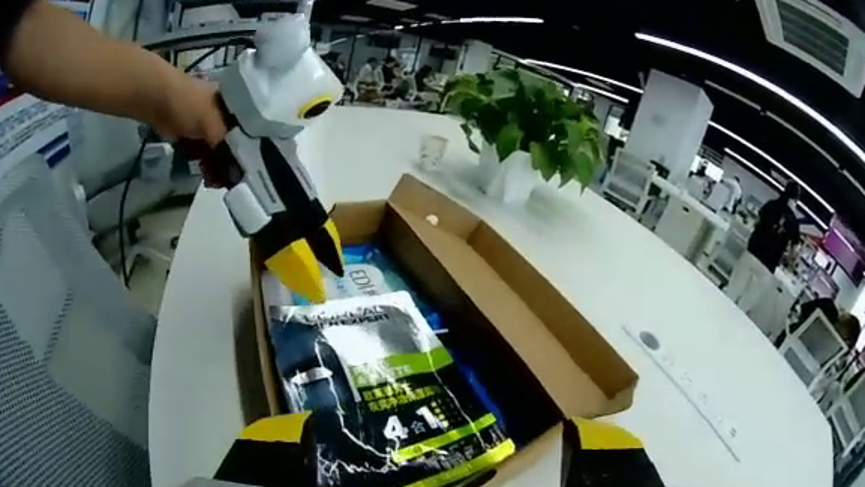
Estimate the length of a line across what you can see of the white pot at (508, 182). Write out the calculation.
Physical span ≈ 13.4 cm
Opposite edges: (479, 170), (537, 181)
Apparent span = √((537 - 479)² + (181 - 170)²) = 59 px
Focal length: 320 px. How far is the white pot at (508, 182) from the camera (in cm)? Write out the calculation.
Depth = focal length × physical span / apparent span = 320 × 13.4 / 59 = 72.7 cm
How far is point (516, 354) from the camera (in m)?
0.202
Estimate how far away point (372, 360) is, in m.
0.200
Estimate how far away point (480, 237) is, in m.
0.438
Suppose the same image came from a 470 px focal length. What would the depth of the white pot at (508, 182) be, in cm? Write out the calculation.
Depth = focal length × physical span / apparent span = 470 × 13.4 / 59 = 106.7 cm
